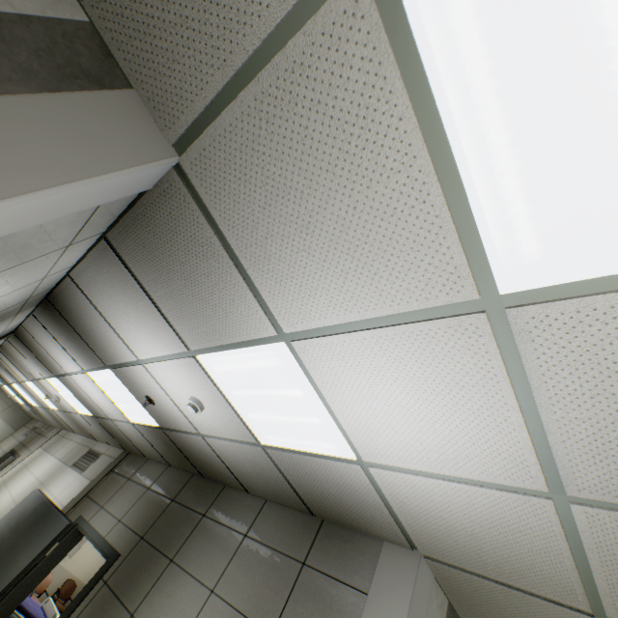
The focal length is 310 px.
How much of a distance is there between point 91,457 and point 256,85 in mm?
8498

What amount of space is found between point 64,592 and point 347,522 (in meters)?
12.2

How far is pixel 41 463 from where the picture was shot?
323 inches

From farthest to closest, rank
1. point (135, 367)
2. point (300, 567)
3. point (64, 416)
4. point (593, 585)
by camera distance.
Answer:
point (64, 416)
point (135, 367)
point (300, 567)
point (593, 585)

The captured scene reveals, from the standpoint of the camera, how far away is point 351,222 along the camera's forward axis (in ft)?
3.63

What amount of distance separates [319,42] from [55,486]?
8.96 meters

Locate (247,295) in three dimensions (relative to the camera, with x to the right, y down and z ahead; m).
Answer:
(-0.32, -0.07, 1.62)

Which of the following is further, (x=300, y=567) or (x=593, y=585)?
(x=300, y=567)

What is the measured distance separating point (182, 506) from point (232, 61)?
471 cm

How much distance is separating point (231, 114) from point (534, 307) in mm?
1208

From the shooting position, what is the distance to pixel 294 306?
149 centimetres

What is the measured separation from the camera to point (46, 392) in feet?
23.7

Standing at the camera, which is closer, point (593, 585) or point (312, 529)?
point (593, 585)

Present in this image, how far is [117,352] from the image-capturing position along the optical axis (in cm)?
316

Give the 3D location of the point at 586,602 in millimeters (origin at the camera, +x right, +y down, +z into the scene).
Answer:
(1458, 1539, 1623)

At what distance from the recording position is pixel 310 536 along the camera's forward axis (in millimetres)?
2811

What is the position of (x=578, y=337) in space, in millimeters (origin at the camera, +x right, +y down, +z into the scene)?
(824, 87, 944)

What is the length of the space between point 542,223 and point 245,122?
0.99 m

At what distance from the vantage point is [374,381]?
150cm

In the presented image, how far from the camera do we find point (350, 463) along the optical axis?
2.06 m

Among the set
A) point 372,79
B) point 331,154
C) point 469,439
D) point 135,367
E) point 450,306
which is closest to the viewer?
point 372,79

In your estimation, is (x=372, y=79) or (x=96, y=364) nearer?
(x=372, y=79)

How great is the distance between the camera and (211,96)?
1.10 meters
